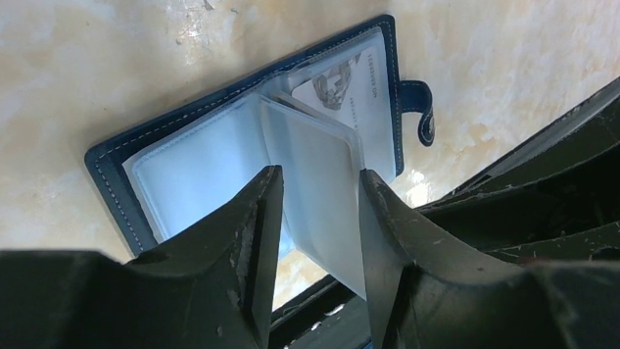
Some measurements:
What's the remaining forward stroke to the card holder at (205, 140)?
2 cm
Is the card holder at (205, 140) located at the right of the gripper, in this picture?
No
